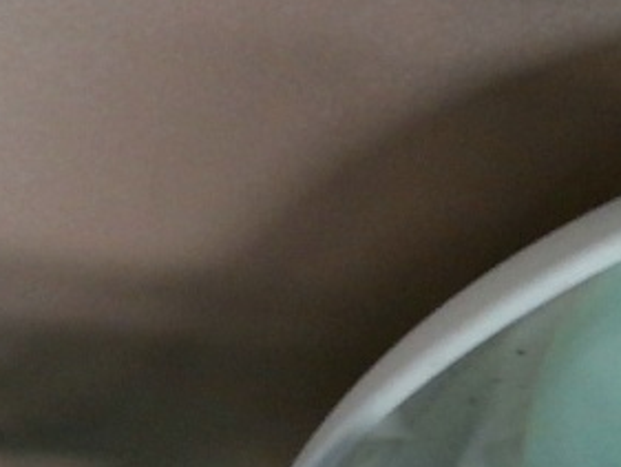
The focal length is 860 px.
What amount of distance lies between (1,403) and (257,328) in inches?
1.78

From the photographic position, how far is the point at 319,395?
5.71 inches

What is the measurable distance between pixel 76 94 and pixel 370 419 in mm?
60

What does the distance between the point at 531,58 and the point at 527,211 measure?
0.024m

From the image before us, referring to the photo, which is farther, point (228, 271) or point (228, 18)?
point (228, 271)

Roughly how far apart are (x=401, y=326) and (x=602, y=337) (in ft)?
0.101

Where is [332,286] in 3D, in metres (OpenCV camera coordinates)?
(0.003, 0.008, 0.133)

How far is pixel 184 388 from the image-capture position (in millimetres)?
142

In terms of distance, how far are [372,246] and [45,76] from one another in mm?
53

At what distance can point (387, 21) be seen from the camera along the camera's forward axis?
0.109 m

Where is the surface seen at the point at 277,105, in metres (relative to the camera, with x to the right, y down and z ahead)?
(-0.005, -0.017, 0.114)

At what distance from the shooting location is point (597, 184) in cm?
12.7

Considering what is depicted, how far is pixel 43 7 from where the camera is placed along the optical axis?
104 mm

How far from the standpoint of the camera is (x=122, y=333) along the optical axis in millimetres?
134

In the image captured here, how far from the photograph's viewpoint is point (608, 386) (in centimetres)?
12.3

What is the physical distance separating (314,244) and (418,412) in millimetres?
33

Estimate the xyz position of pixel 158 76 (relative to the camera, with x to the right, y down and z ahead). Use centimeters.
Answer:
(-2.0, -2.1, 11.0)

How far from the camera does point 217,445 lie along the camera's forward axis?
0.150 m

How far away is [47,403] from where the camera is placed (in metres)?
0.141
